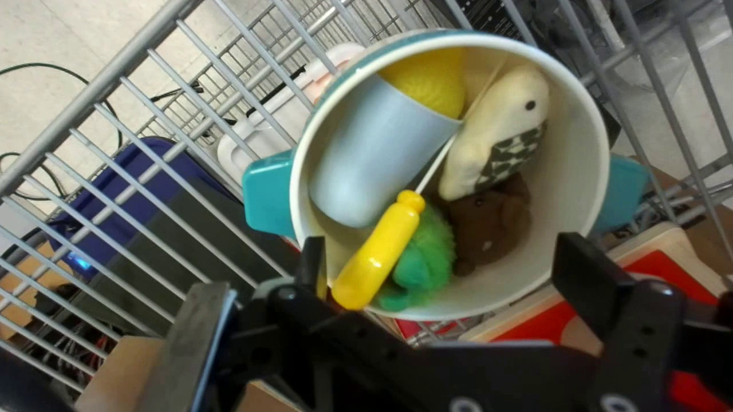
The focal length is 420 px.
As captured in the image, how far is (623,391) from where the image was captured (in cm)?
7.2

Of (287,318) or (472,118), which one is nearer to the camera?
(287,318)

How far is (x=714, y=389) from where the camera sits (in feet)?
0.365

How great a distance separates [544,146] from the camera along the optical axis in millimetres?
183

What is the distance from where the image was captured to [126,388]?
0.251m

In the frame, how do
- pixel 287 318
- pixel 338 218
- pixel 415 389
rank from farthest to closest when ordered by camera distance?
pixel 338 218 → pixel 287 318 → pixel 415 389

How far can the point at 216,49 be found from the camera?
0.881 meters

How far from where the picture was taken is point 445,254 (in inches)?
7.53

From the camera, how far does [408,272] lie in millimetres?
186

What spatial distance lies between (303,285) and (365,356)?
42 millimetres

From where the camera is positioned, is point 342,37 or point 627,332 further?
point 342,37

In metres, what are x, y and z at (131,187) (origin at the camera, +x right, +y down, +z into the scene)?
(-0.129, -0.010, 0.233)

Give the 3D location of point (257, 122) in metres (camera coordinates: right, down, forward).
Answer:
(-0.163, -0.126, 0.636)

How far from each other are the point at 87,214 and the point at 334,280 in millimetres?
646

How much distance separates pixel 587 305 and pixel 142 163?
25.47 inches

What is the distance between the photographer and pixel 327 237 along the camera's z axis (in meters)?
0.197

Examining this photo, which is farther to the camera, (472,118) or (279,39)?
(279,39)

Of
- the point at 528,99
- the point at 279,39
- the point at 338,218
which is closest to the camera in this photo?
the point at 528,99

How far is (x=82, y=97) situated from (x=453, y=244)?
0.191 m

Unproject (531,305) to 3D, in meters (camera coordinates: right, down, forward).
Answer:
(0.104, 0.062, 0.263)

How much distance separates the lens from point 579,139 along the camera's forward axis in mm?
162

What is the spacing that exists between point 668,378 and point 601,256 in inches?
2.44

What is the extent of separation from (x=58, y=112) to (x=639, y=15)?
112.9 centimetres
